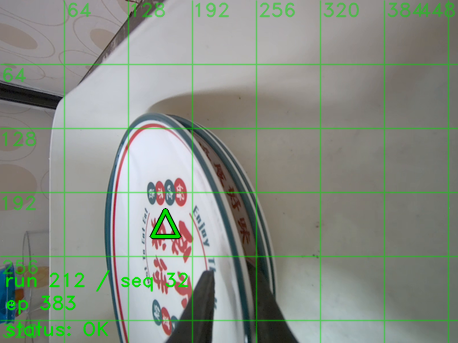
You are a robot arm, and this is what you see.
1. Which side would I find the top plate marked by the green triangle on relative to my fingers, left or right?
left
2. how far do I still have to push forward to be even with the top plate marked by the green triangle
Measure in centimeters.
5.8
